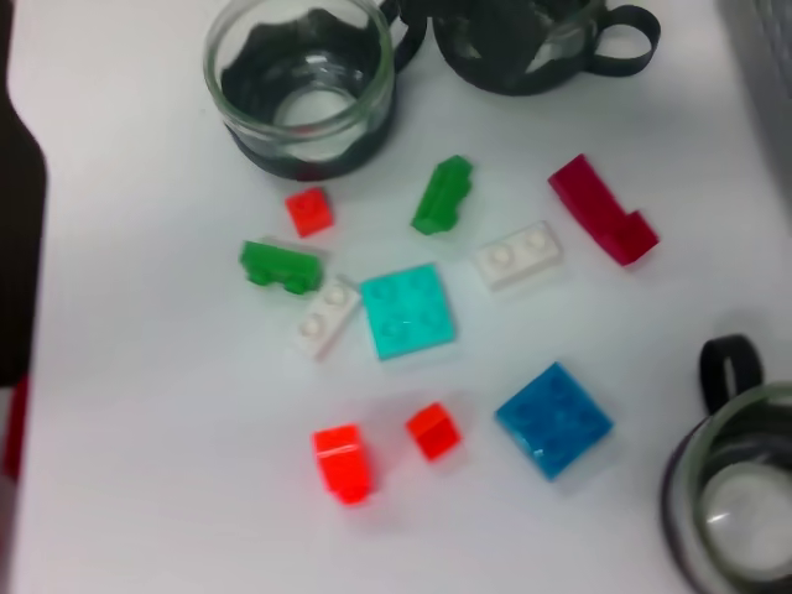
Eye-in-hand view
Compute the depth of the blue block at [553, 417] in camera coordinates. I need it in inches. about 10.9 in
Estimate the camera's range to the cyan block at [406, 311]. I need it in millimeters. about 299 mm
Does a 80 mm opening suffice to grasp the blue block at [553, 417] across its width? yes
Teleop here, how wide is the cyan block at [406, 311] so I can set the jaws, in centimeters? about 3.3 cm
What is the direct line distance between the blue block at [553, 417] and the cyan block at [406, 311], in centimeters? about 7.0 cm
